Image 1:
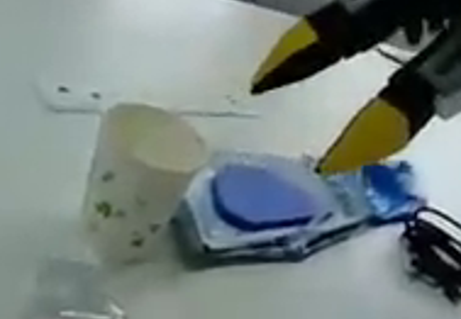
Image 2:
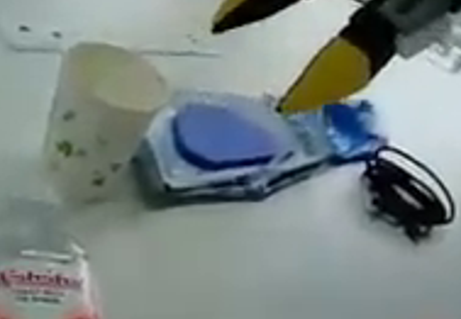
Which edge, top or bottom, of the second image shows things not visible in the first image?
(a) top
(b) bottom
b
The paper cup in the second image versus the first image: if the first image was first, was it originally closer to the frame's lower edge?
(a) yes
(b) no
a
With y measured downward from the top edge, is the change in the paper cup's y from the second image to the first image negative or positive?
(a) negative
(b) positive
b
